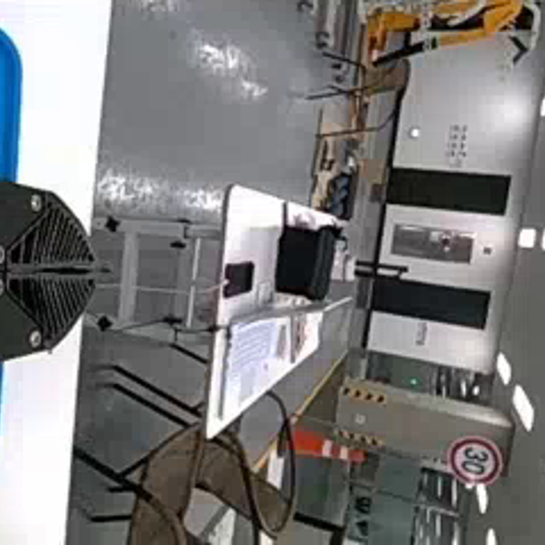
width check, the round sign vs 0.65 ft: is it wider Answer: yes
Report the depth value at the round sign. Answer: 15.3 ft
